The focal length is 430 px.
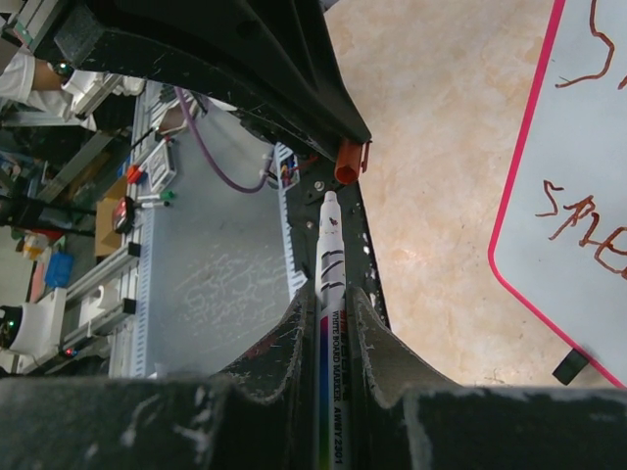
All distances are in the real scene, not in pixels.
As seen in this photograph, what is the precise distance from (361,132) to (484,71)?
0.338 metres

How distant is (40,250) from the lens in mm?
3626

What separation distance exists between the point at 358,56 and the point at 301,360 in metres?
0.609

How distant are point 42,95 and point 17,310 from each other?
2.801ft

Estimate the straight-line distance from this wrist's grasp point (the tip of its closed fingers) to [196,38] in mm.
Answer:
101

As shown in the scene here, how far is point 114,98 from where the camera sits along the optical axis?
1.548 metres

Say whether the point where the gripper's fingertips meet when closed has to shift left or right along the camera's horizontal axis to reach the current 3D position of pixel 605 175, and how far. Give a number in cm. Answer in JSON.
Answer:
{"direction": "right", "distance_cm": 16.2}

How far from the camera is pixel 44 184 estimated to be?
10.245 feet

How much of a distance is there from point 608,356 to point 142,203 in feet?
2.803

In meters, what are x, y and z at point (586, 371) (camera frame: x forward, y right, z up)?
(0.309, 0.211, -0.106)

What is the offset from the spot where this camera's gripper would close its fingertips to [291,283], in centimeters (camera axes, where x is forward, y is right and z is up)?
(40.8, -3.6, -4.2)

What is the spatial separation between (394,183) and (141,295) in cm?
54.5

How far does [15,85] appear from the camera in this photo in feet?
4.554

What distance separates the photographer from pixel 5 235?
4.026 metres

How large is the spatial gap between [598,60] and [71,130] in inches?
134.49

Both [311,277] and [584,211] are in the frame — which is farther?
[311,277]

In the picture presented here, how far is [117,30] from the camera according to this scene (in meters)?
0.130

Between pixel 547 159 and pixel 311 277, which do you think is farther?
pixel 311 277

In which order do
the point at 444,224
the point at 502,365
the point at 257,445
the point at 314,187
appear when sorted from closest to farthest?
1. the point at 257,445
2. the point at 502,365
3. the point at 444,224
4. the point at 314,187

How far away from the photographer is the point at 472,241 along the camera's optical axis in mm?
410

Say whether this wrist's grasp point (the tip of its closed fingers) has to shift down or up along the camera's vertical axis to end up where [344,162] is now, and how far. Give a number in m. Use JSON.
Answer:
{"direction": "up", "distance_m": 0.054}

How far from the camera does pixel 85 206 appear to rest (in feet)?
10.499

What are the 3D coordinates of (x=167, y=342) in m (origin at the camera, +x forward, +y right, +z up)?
(0.708, -0.237, -0.175)

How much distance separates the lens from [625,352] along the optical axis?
26.0 cm

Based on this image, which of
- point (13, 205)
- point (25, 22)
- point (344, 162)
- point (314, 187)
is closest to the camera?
point (25, 22)

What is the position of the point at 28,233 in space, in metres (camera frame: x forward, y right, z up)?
(3.690, -2.355, 0.011)
